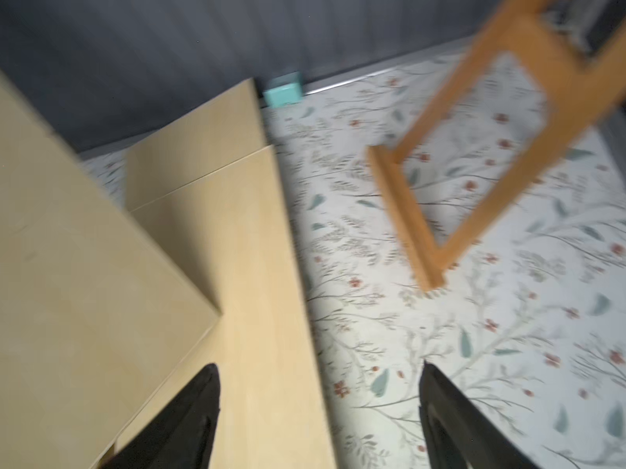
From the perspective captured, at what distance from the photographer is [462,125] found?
0.38 metres

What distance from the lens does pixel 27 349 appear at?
0.815 ft

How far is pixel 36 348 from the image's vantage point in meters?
0.25

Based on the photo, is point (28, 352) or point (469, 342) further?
point (469, 342)

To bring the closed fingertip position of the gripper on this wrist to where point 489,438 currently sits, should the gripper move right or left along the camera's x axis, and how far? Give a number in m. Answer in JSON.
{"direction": "right", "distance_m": 0.041}

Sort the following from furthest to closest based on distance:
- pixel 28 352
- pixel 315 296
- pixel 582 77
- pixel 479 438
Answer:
1. pixel 315 296
2. pixel 28 352
3. pixel 582 77
4. pixel 479 438

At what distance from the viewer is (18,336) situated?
246 millimetres

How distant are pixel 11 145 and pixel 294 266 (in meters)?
0.29

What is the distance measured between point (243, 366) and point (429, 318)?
236 millimetres

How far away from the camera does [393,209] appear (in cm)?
32.2

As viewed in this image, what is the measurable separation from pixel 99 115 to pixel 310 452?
67.8 cm

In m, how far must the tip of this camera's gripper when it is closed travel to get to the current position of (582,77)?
0.20

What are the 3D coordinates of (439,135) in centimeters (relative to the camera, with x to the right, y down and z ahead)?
(19.2, -14.0, 38.8)

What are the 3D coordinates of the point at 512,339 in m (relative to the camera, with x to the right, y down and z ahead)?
(0.228, 0.112, 0.294)

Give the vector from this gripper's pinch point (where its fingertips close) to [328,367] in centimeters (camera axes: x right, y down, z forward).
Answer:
(1.6, 11.2, 24.9)

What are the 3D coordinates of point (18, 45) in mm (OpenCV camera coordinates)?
(-457, -275, 421)

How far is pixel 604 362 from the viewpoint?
0.27m

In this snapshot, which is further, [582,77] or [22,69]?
[22,69]

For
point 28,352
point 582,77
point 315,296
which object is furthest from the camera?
point 315,296

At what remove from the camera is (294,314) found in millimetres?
324

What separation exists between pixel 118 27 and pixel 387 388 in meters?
0.61

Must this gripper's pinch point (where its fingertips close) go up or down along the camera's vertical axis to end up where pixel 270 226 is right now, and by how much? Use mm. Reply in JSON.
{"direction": "up", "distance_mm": 59}

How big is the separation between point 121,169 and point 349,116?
0.50 m

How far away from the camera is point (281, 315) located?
0.33m

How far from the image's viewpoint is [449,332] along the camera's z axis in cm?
31.5

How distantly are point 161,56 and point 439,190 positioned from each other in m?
0.49
